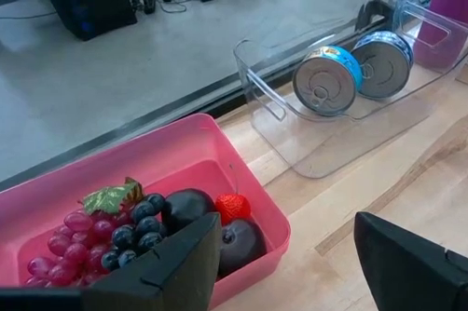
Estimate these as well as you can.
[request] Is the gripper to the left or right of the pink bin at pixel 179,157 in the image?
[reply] Right.
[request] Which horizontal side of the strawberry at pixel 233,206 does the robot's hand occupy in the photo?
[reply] Right.
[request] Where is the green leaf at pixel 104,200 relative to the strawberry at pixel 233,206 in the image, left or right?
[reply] Left.
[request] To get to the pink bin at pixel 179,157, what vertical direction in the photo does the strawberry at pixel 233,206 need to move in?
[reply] Up.
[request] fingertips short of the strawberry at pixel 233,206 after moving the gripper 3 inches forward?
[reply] Yes.
